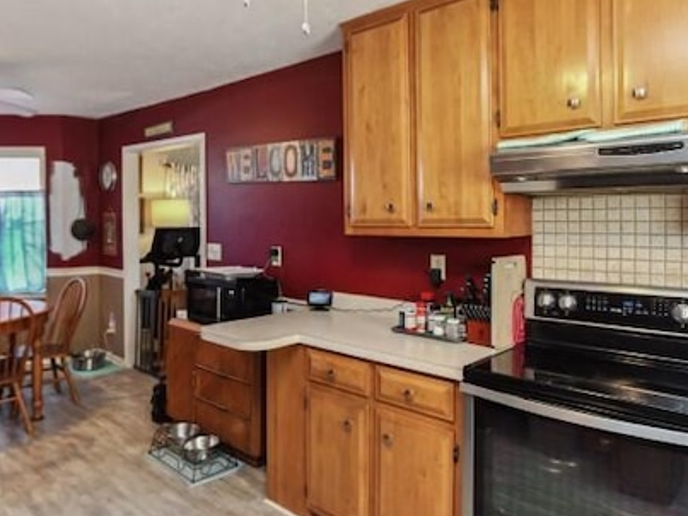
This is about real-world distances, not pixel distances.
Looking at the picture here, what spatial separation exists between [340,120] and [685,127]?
1861 mm

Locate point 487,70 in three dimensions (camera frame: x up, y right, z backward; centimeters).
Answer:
(74, 56, -217)

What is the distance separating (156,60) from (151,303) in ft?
6.98

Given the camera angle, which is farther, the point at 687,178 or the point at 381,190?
the point at 381,190

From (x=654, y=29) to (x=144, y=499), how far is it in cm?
294

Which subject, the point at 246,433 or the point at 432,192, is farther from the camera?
the point at 246,433

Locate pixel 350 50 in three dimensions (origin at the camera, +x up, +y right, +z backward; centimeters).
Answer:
(100, 3, -263)

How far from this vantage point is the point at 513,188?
84.9 inches

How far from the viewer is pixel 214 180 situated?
4.11m

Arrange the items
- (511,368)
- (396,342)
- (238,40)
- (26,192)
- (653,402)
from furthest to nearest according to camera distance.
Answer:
(26,192) > (238,40) > (396,342) > (511,368) > (653,402)

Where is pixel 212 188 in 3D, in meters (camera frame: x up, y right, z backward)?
(0.52, -0.99, -4.13)

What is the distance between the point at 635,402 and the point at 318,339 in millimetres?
1238

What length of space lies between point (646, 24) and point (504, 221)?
822mm

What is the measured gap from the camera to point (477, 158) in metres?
2.23

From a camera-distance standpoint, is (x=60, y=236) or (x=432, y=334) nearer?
(x=432, y=334)

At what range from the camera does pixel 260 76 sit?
366 cm

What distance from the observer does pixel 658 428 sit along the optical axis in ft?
5.14

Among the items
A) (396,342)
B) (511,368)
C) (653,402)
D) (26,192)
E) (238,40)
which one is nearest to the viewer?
(653,402)

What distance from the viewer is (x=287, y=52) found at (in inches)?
124

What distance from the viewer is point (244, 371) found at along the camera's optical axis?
10.1 feet

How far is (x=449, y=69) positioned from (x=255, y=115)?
1781mm

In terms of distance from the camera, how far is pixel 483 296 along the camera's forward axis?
8.44 feet

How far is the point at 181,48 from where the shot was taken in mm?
3058
